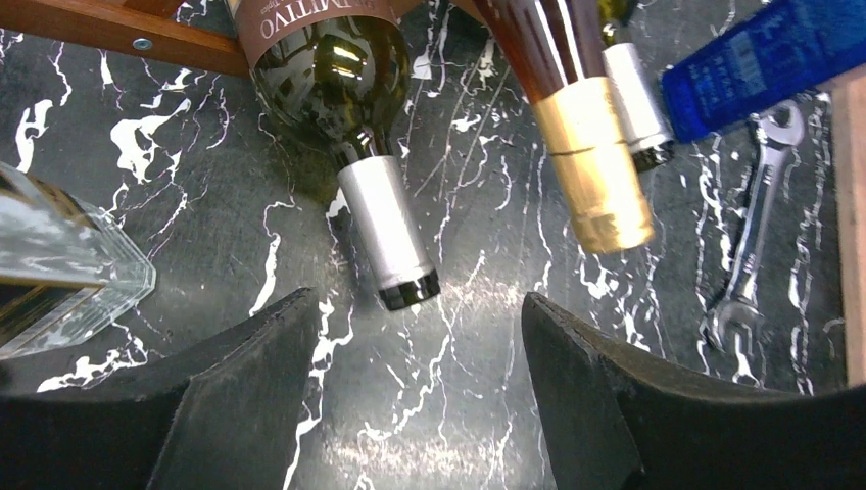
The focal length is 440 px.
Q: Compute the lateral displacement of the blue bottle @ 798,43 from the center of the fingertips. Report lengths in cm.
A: right 22.1 cm
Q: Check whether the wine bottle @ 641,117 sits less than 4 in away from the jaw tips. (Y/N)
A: N
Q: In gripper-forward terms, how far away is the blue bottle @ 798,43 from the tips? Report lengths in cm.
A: 17.5 cm
